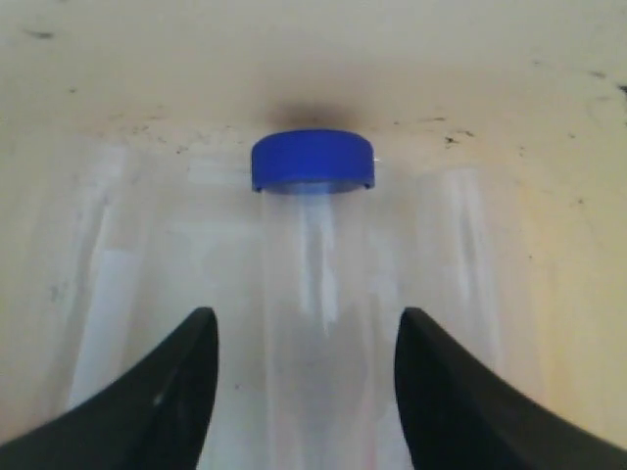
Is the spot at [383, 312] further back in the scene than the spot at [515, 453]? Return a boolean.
true

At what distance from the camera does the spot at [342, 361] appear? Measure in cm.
The spot at [342, 361] appears at a camera distance of 15.4 centimeters.

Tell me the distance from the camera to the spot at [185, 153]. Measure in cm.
From the viewpoint of this photo, the spot at [185, 153] is 15.9 centimeters away.

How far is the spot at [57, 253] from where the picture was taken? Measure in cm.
The estimated depth of the spot at [57, 253] from the camera is 15.2 centimeters.

